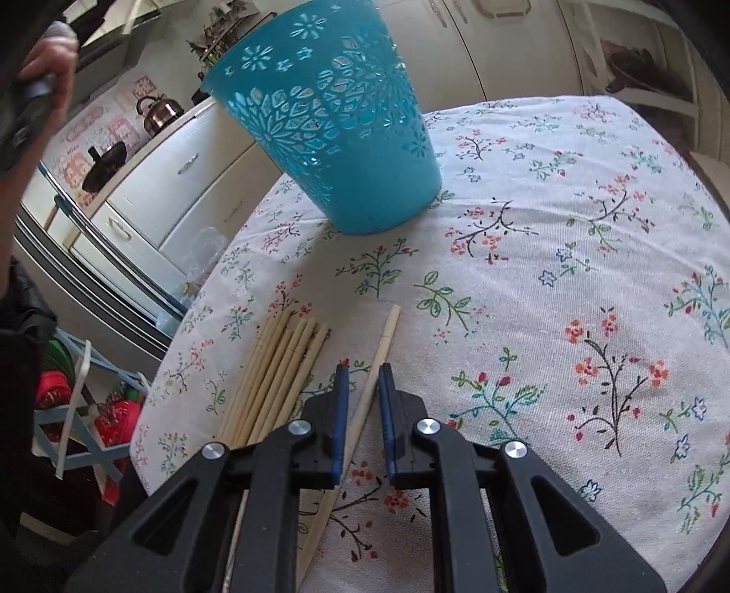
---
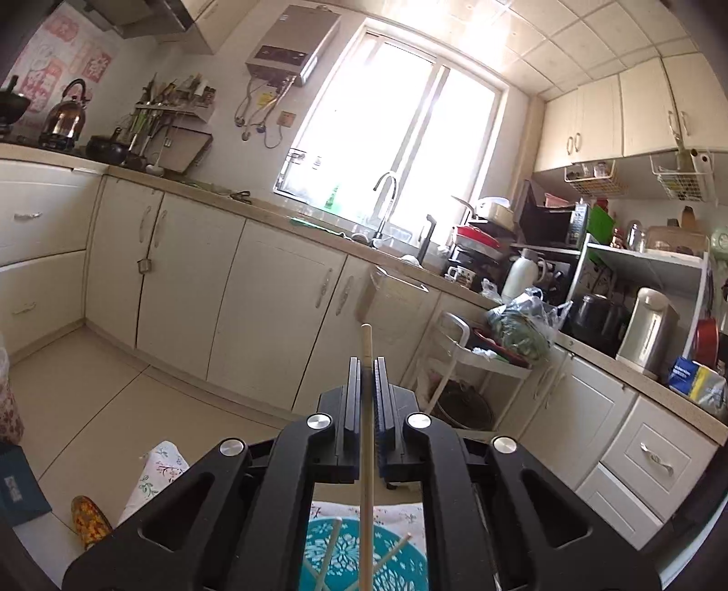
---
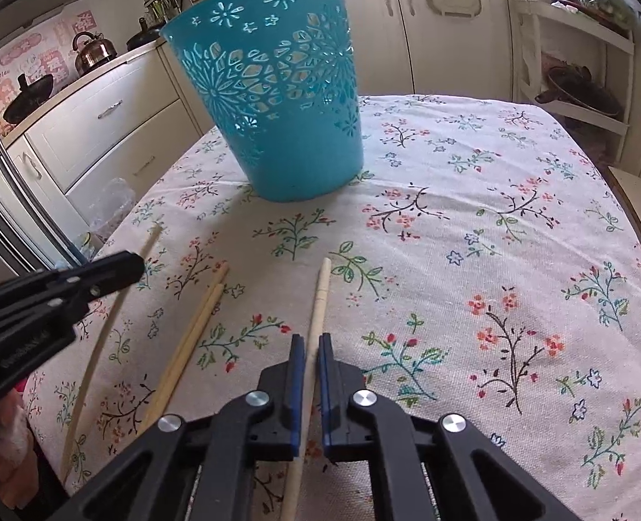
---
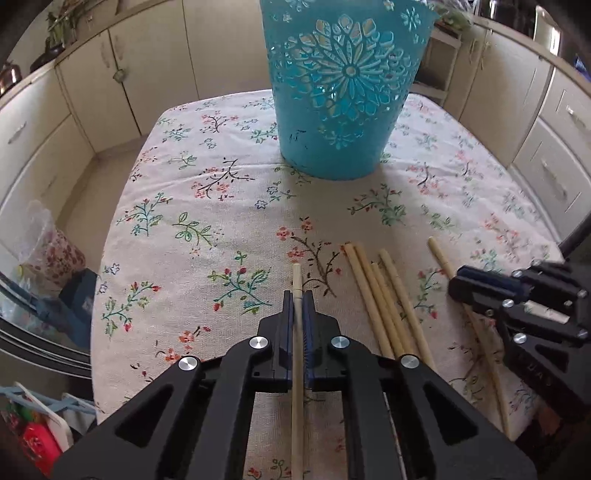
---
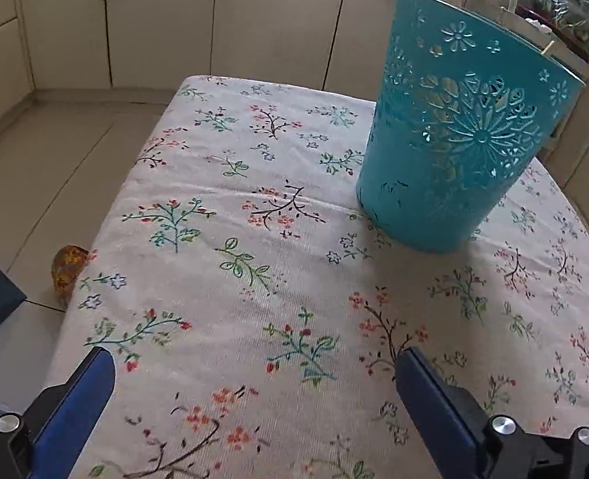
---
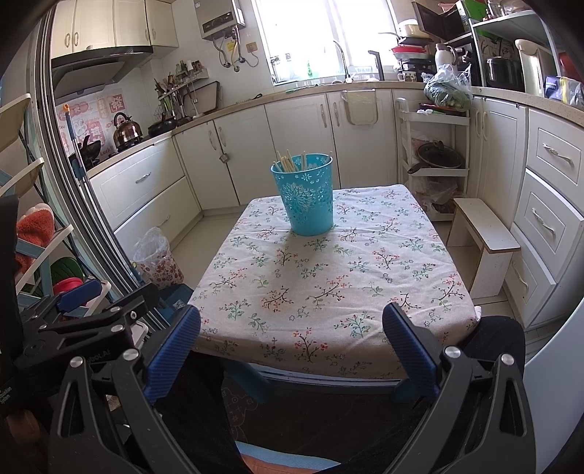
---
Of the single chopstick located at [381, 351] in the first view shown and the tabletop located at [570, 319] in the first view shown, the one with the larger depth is the single chopstick.
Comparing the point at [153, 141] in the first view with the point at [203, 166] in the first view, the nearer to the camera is the point at [153, 141] in the first view.
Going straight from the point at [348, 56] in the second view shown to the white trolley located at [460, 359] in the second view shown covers 1833 millimetres.
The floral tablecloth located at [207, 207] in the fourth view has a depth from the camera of 171 millimetres.
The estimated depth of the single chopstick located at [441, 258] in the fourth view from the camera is 147 millimetres.
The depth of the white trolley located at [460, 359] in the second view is 787 millimetres.
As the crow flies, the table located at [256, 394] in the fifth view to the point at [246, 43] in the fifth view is 1060 millimetres.
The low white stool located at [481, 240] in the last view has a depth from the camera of 587 millimetres.
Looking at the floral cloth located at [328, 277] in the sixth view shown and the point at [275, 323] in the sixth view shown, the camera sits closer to the point at [275, 323] in the sixth view shown.
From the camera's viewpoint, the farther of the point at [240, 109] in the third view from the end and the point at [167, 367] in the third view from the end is the point at [240, 109] in the third view from the end.
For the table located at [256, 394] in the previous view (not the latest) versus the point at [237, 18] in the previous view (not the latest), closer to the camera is the table located at [256, 394] in the previous view (not the latest).
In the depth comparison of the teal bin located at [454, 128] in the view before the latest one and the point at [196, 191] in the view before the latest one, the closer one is the teal bin located at [454, 128] in the view before the latest one.
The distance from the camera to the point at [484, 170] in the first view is 185 millimetres.
